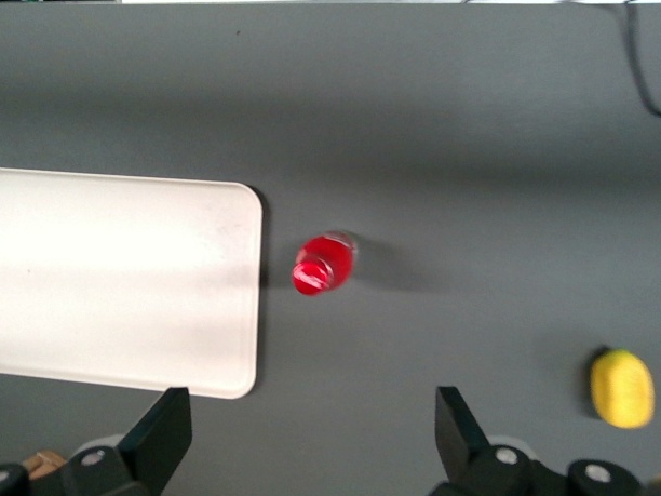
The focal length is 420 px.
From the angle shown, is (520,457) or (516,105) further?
(516,105)

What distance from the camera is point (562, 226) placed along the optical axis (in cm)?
46.6

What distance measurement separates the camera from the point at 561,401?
1.595 ft

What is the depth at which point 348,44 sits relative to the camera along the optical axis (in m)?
0.467

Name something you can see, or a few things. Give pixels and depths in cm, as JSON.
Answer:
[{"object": "yellow oval fruit", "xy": [621, 388], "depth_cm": 43.9}]

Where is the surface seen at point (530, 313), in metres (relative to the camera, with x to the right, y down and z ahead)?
(0.233, 0.077, 0.479)

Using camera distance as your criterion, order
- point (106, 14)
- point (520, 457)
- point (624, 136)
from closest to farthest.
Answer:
point (520, 457) < point (624, 136) < point (106, 14)

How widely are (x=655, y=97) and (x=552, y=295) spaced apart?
0.786ft

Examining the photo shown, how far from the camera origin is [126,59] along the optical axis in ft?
1.610

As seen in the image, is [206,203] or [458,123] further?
[206,203]

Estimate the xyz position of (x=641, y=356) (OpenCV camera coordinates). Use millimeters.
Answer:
(360, 125, 473)

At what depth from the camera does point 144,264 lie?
1.688ft

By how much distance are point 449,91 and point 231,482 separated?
550mm

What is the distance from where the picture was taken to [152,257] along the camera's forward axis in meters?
0.513

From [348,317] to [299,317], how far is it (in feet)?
0.193

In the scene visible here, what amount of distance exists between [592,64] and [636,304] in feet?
0.895

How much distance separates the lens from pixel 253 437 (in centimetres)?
52.5

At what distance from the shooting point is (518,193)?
46.7 centimetres
